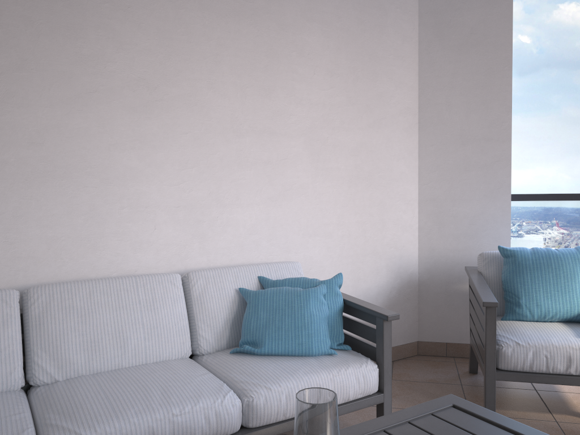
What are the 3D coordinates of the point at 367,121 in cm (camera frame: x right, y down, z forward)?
(49, -60, 315)

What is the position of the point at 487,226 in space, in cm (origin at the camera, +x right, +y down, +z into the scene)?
(131, 6, 332)

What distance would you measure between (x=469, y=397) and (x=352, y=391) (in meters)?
1.01

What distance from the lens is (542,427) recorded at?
239cm

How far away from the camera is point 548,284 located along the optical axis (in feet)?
8.90

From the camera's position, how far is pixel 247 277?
8.20ft

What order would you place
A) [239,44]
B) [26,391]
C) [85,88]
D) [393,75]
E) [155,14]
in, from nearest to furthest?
1. [26,391]
2. [85,88]
3. [155,14]
4. [239,44]
5. [393,75]

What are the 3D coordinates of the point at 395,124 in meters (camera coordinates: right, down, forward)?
(0.69, -0.61, 3.28)

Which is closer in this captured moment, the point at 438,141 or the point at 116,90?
the point at 116,90

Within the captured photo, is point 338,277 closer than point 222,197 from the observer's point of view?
Yes

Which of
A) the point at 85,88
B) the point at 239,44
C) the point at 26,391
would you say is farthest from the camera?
the point at 239,44

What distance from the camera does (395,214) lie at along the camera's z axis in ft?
10.8

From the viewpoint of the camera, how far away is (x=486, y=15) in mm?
3258

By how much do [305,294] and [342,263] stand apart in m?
0.82

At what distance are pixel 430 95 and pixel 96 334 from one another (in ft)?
8.28

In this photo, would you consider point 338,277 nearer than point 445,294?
Yes

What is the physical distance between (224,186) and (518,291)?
170 centimetres

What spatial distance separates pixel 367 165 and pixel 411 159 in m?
0.38

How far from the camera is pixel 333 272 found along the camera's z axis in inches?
120

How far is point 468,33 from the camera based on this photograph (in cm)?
329

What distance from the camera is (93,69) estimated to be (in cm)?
229

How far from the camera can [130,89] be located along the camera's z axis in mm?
2382

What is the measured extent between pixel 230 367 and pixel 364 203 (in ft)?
4.83
